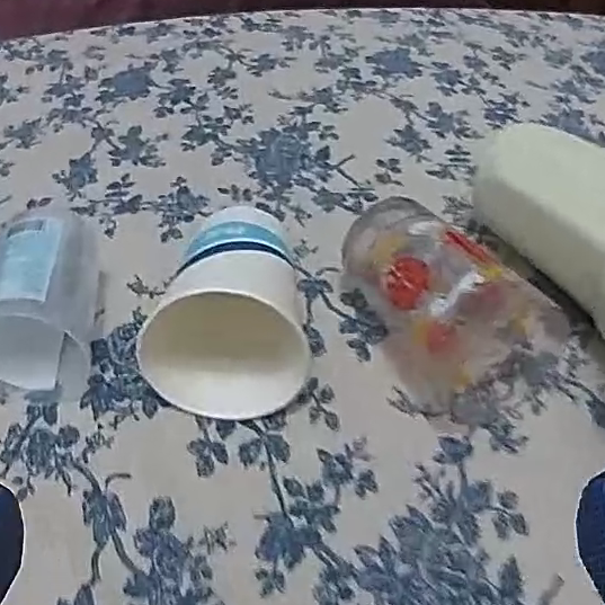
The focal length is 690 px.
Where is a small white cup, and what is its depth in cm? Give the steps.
Pixel: (224, 347)
Endpoints: (192, 412), (288, 240)
Size in pixels = √((288 − 192)² + (412 − 240)²) = 197 px
Physical size ≈ 8.9 cm
Depth = focal length × physical size / size in pixels = 690 × 8.9 / 197 = 31.2 cm
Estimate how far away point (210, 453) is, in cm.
28.8
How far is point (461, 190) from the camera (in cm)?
44.2
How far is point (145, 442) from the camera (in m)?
0.289
